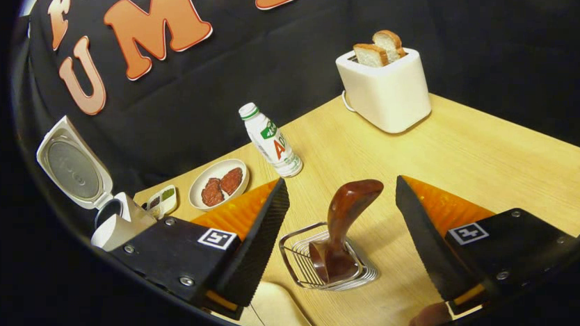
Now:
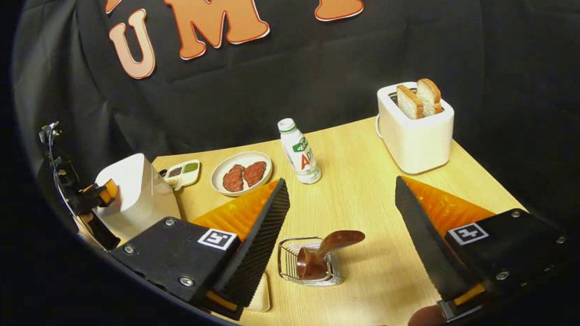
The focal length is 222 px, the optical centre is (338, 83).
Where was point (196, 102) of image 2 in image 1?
[156, 123]
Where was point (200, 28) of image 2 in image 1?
[143, 42]
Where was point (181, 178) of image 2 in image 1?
[161, 207]
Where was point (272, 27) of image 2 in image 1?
[214, 26]
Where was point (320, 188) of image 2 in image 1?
[306, 177]
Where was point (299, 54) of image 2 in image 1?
[247, 48]
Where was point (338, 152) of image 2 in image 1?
[313, 136]
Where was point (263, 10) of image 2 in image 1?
[203, 10]
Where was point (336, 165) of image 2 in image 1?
[314, 149]
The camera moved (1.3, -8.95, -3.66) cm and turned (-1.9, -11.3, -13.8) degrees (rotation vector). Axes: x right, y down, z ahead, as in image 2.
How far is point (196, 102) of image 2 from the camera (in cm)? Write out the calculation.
In image 1: (156, 123)
Lens distortion: too large to triangulate
Estimated depth: about 74.6 cm
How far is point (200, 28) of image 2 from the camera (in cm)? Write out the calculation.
In image 1: (143, 42)
Lens distortion: too large to triangulate
Estimated depth: about 64.9 cm
